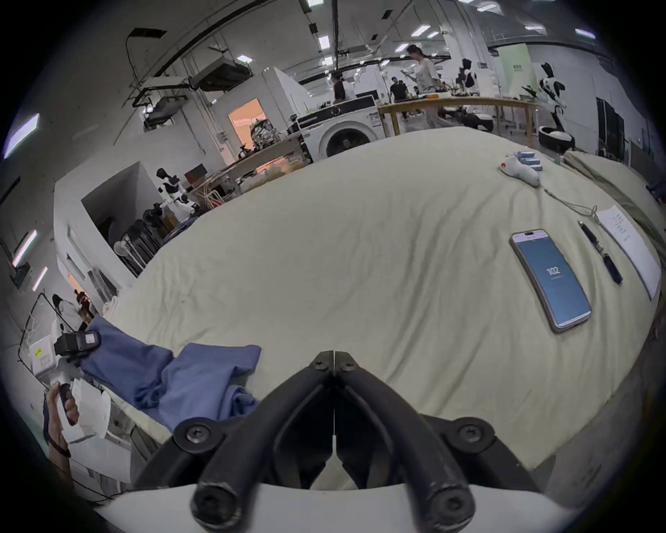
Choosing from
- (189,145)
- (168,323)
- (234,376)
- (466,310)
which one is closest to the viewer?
(466,310)

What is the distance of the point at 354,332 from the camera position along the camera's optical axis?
0.215m

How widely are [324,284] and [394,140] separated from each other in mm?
855

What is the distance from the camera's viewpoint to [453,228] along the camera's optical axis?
26.4 cm

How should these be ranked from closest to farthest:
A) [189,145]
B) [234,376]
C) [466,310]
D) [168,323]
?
[466,310], [234,376], [168,323], [189,145]

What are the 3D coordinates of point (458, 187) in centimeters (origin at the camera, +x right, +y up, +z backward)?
(26.1, 16.4, -33.6)

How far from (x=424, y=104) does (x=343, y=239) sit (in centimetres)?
150.4

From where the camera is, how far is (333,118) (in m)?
1.153

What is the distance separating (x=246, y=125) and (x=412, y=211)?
6.864m

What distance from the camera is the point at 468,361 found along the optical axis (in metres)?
0.143

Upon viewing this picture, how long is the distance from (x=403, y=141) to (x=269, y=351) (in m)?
0.932

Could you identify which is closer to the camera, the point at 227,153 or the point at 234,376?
the point at 234,376

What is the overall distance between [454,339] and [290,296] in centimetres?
22.8

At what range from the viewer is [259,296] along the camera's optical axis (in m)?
0.321

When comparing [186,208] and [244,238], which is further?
[186,208]

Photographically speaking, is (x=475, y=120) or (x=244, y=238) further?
(x=475, y=120)

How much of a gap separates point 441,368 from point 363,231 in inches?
9.96

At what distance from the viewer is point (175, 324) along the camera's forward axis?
349 mm

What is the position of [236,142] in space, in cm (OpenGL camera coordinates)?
(-310.0, 400.3, -502.8)

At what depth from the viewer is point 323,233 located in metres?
0.385

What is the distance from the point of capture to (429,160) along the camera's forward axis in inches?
19.12

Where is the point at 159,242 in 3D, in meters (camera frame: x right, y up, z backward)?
(-4.376, 0.624, -3.686)

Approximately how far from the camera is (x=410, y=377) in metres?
0.158
